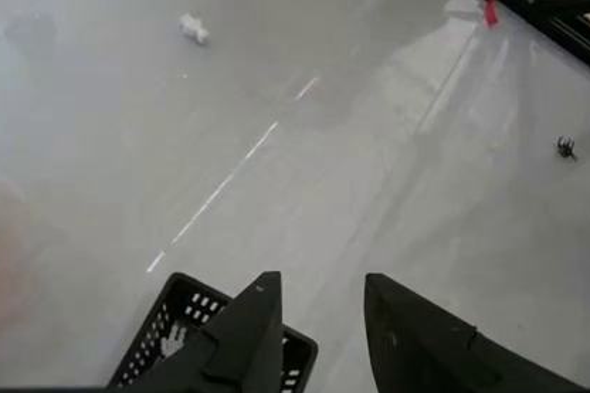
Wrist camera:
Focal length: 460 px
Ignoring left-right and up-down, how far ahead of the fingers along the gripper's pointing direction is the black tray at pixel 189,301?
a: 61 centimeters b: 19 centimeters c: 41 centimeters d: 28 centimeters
b
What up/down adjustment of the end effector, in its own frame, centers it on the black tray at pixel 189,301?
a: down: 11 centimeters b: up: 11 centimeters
a
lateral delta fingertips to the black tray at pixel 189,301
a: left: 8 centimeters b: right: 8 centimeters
a
